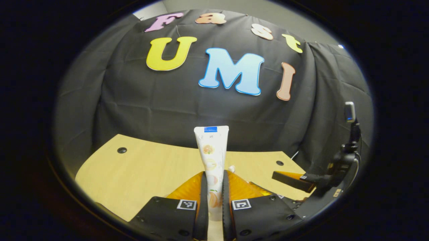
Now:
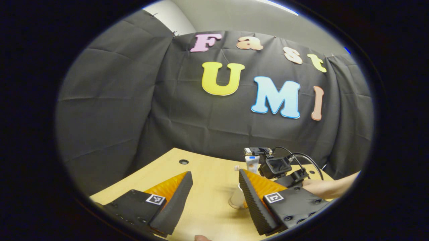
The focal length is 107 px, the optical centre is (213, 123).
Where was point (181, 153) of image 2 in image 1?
[123, 139]
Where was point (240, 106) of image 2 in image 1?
[187, 81]
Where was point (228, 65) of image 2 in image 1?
[178, 38]
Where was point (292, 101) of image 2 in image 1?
[251, 76]
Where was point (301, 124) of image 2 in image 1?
[263, 102]
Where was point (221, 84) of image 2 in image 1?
[166, 58]
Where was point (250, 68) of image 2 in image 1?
[204, 41]
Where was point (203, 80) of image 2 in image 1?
[148, 56]
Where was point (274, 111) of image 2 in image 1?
[227, 86]
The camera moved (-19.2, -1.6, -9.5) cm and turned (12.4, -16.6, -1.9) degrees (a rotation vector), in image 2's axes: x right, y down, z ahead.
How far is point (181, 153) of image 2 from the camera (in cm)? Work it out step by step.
Same point in image 1: (123, 139)
Lens distortion: too large to triangulate
Depth ≈ 72.2 cm
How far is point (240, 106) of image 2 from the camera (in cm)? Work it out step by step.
Same point in image 1: (187, 81)
Lens distortion: too large to triangulate
Depth ≈ 81.5 cm
